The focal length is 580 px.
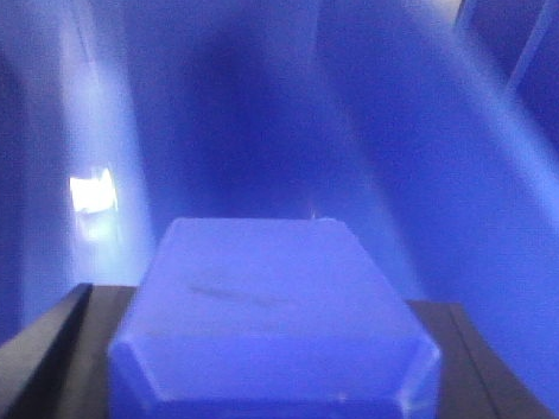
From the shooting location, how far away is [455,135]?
1.174ft

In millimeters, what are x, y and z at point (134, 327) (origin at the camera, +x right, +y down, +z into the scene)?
(-19, 15, 74)

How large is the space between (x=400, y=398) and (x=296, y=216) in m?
0.387

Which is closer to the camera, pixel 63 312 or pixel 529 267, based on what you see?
pixel 63 312

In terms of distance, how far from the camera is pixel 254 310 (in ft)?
0.268

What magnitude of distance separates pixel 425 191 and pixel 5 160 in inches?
13.16

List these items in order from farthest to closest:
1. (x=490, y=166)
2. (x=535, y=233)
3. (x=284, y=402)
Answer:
1. (x=490, y=166)
2. (x=535, y=233)
3. (x=284, y=402)

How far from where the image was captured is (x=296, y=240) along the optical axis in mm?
116

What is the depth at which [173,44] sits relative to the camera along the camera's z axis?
54.6cm

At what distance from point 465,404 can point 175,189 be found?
15.72 inches

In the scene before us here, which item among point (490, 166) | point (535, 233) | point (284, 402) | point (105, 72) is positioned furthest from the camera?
point (105, 72)

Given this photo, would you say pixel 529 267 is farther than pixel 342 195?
No

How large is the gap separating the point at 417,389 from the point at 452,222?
319 millimetres

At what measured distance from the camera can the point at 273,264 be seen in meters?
0.102

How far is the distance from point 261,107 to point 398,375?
463 mm

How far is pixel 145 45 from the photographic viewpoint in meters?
0.541

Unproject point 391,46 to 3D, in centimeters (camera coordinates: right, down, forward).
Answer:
(8.0, -11.6, 42.3)

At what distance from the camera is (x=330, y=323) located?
0.078m

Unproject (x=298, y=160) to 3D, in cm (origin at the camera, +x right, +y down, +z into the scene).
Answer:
(1.6, -4.0, 48.6)

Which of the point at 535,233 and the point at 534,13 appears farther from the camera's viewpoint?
the point at 534,13

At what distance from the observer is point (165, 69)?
0.542 meters

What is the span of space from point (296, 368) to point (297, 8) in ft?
1.708

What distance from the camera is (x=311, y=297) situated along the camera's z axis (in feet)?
0.286
